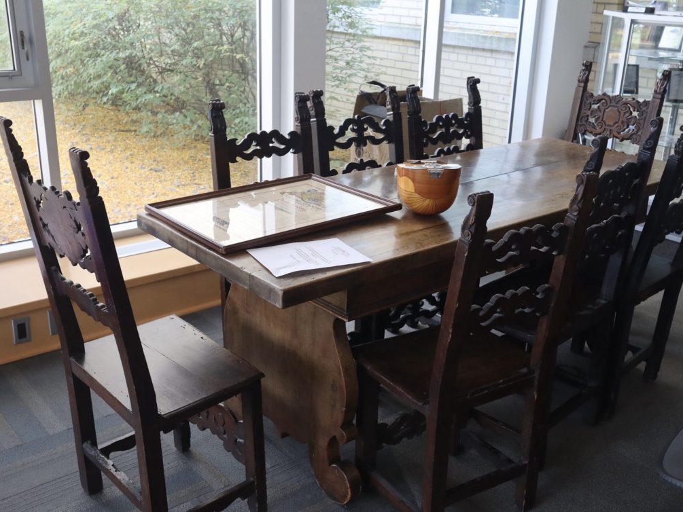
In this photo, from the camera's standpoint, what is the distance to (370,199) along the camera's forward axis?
6.86ft

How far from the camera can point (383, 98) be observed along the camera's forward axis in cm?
362

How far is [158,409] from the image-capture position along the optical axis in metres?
1.67

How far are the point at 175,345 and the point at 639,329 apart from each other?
2147mm

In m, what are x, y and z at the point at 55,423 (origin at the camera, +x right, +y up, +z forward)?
(-0.96, -0.56, 2.40)

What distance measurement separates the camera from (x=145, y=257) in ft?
10.4

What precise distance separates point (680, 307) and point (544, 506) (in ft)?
5.75

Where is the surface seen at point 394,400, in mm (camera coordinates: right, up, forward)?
(190, -517, 2574)

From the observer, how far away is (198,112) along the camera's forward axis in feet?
11.1

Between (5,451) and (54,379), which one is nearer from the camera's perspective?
(5,451)

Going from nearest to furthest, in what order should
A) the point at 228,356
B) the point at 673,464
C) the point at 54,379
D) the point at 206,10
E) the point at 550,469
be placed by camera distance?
1. the point at 673,464
2. the point at 228,356
3. the point at 550,469
4. the point at 54,379
5. the point at 206,10

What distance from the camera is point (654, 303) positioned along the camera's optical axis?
3.44 m

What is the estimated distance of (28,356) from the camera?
2791 mm

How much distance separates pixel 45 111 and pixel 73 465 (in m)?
1.44

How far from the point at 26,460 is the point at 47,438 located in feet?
0.40

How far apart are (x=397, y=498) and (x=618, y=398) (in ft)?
3.76

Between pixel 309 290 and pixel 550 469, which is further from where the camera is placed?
pixel 550 469

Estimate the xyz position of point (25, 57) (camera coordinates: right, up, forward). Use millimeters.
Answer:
(-1221, 768, 2780)

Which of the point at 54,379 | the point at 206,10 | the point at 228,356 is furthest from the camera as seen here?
the point at 206,10

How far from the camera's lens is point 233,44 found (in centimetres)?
342

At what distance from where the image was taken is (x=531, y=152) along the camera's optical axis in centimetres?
292

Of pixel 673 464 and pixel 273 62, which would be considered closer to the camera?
pixel 673 464

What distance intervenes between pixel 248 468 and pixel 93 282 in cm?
133
